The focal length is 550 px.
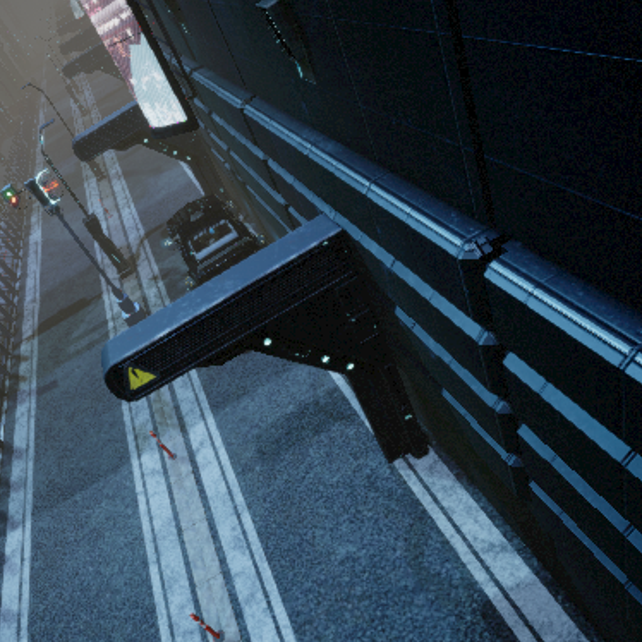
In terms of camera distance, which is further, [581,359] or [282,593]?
[282,593]

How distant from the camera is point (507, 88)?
3.19 metres

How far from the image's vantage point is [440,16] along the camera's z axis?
3.36 meters

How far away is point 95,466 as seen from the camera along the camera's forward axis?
12612 millimetres

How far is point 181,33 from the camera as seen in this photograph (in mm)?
11468

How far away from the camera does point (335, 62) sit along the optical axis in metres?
5.05

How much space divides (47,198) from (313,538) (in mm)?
10892

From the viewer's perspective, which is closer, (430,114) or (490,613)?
(430,114)

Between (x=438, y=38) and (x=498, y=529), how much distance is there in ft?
24.4

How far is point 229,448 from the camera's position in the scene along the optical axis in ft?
38.2

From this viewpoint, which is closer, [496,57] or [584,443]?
[496,57]

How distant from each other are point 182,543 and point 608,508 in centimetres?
804

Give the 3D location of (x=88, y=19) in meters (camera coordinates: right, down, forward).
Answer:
(-23.63, -30.39, 53.59)

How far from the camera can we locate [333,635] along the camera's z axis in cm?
827

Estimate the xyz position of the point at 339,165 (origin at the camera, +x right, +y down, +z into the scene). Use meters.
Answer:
(0.15, -1.65, 6.07)

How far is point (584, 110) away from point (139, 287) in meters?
17.3

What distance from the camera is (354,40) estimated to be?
4483mm

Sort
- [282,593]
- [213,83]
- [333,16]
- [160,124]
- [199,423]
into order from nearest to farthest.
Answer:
[333,16] < [282,593] < [213,83] < [199,423] < [160,124]

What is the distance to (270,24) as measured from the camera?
561 centimetres

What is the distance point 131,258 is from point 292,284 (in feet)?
49.1

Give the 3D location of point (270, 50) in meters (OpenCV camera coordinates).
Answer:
(-0.64, -3.16, 6.57)

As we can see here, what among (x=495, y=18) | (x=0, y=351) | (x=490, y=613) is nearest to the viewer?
(x=495, y=18)

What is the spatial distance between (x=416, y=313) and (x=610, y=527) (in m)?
2.61
